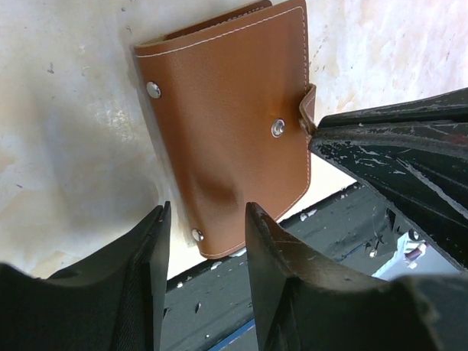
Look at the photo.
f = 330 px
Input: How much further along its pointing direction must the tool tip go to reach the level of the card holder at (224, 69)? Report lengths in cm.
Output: 3
